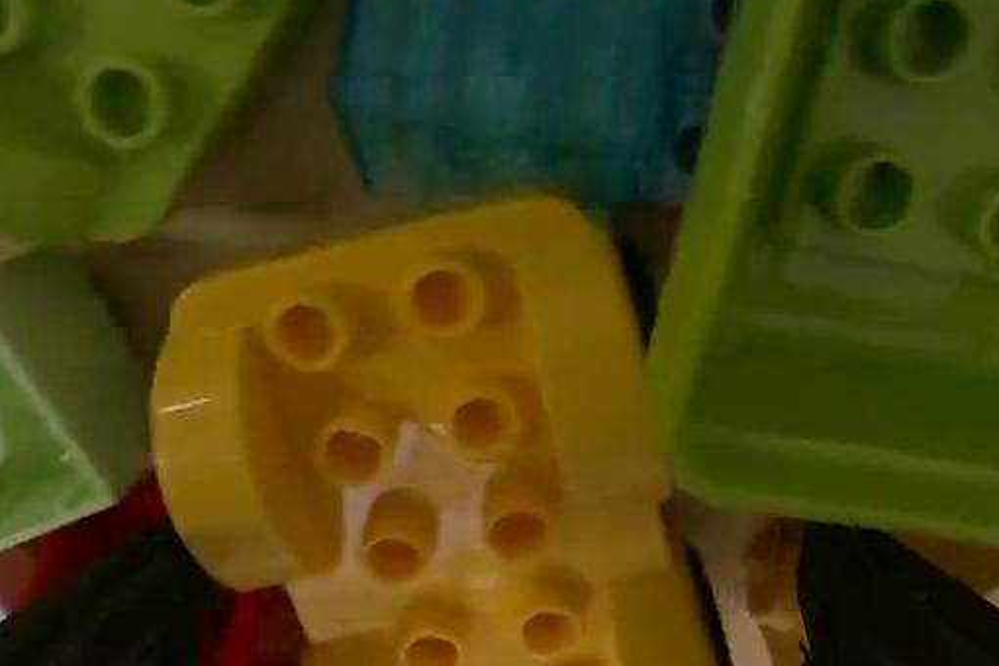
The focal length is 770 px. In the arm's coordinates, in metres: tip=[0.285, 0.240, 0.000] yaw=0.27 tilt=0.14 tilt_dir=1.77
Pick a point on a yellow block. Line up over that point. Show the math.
Yellow block: pixel (439, 439)
Spot straight below the gripper: (506, 549)
Error right in the image ≈ -0.008 m
Error up in the image ≈ 0.021 m
Image right, in the arm's axes = (cos(yaw), sin(yaw)) = (cos(0.27), sin(0.27)) = (0.964, 0.267)
Image up, in the arm's axes = (-sin(yaw), cos(yaw)) = (-0.267, 0.964)
Move = error right · image right + error up · image up = -0.008 · (0.964, 0.267) + 0.021 · (-0.267, 0.964) = (-0.013, 0.018) m
New position = tip + move = (0.285, 0.240) + (-0.013, 0.018) = (0.272, 0.258) m
Distance to move = √((-0.013)² + 0.018²) = 0.022 m
Lined up to begin with (within 0.02 m)? 0.022 ≥ 0.02, so no
